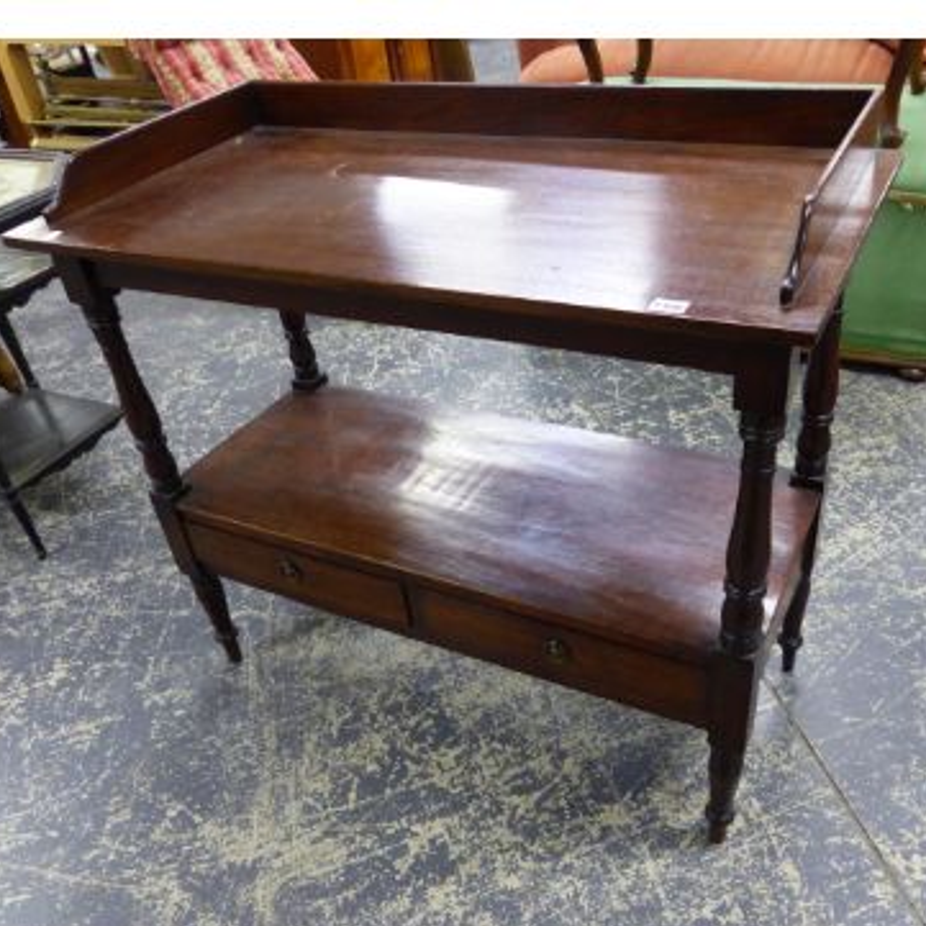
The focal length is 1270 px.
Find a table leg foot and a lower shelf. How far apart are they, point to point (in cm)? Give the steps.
Table leg foot: pixel (722, 786), depth ≈ 163.1 cm
Lower shelf: pixel (483, 527), depth ≈ 169.0 cm
Offset across the image ≈ 45.2 cm
Depth offset = 169.0 - 163.1 = 5.9 cm
Straight-line distance = √(offset across the image² + depth offset²) = √(45.2² + 5.9²) = 45.6 cm
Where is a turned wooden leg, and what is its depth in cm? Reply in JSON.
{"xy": [742, 614], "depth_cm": 142.6}
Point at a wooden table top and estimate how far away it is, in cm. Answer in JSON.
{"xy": [488, 219], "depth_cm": 145.9}
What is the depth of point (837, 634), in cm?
197.7
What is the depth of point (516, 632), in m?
1.609
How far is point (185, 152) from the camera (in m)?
1.734
